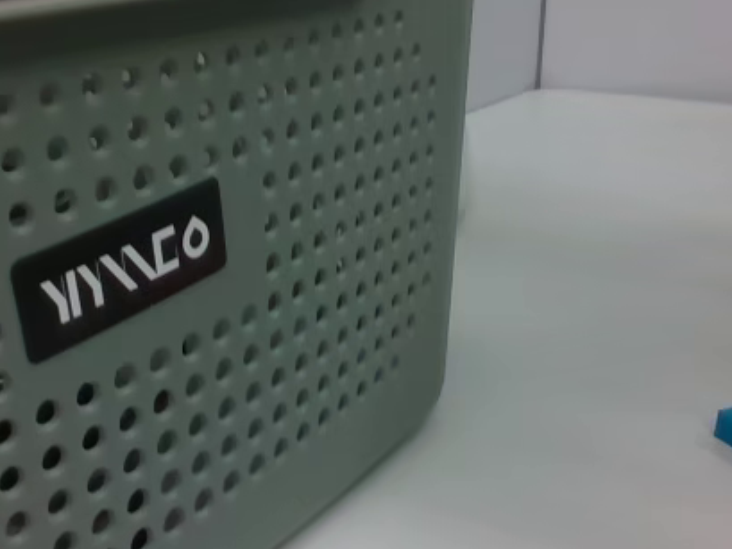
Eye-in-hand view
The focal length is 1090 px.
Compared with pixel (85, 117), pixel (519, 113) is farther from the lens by 25 inches.
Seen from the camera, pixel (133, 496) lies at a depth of 9 inches.
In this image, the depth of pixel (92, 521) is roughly 9 inches.
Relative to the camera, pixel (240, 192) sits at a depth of 10 inches.
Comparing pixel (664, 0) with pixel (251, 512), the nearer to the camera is pixel (251, 512).
